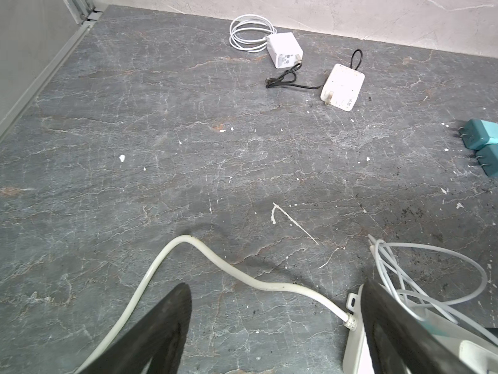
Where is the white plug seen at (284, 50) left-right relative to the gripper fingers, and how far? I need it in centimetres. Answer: 1.7 cm right
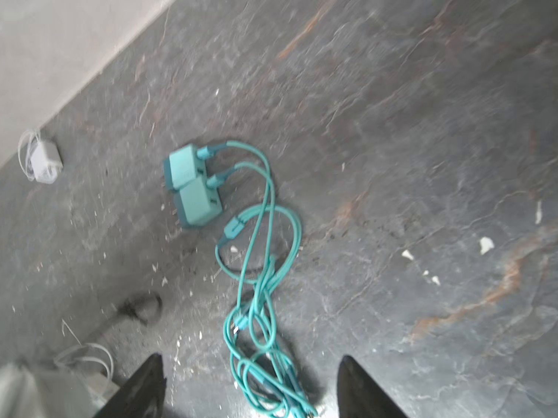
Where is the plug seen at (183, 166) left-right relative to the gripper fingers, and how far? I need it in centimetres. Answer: 7.4 cm left
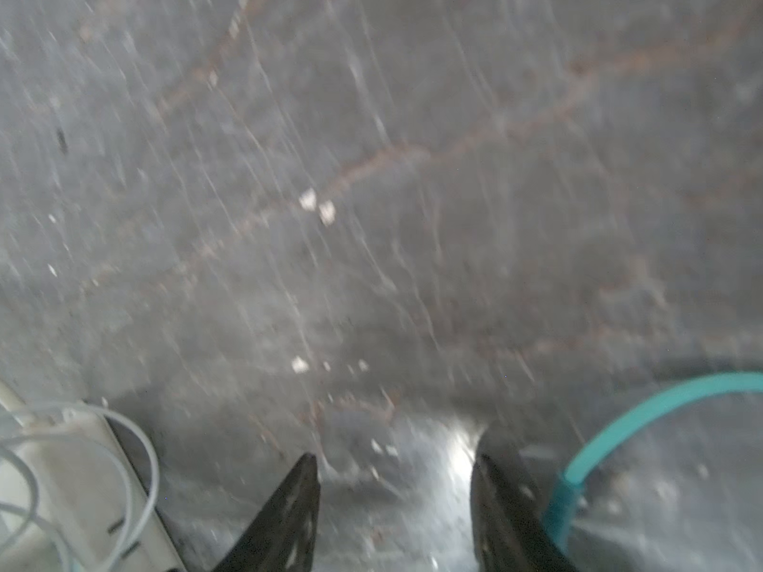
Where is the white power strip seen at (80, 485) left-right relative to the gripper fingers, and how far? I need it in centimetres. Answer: 15.2 cm left
